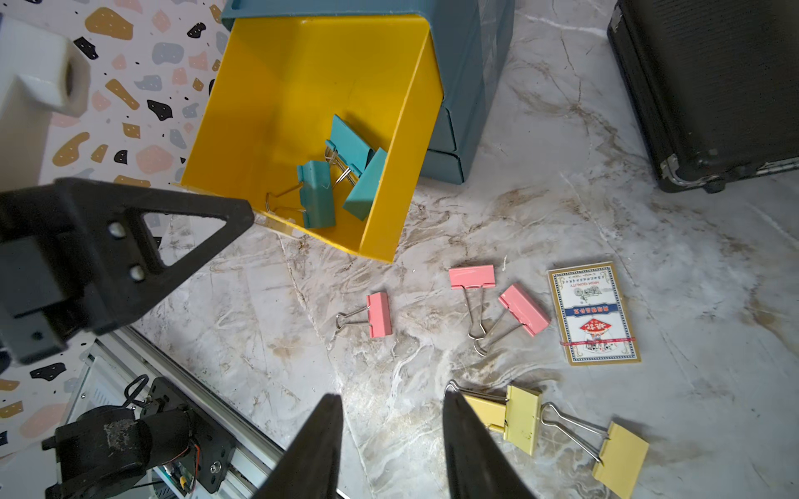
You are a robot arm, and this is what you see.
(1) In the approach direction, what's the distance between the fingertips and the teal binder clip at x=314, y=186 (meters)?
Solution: 0.158
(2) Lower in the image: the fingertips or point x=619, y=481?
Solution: point x=619, y=481
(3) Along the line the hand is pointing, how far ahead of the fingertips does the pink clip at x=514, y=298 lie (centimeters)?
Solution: 18.8
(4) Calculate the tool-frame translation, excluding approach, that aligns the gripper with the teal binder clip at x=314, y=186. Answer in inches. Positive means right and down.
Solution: (-2.6, -1.1)
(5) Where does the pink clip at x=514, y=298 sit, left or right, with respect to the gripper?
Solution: right
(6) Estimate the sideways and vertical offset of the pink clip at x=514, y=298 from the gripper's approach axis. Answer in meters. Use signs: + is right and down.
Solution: (0.129, 0.094)
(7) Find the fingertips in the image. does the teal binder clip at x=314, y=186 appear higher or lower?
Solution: higher
